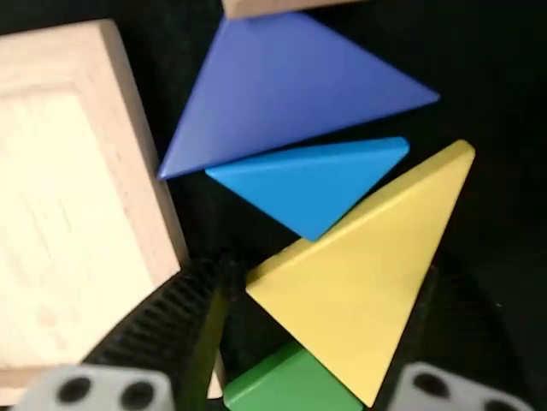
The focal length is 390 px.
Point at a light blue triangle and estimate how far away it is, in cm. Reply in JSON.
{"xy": [304, 187], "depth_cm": 10.1}
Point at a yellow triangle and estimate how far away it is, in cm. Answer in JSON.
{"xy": [340, 291], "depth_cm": 12.3}
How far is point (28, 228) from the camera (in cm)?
12.0
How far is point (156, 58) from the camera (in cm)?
9.8
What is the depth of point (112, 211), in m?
0.116
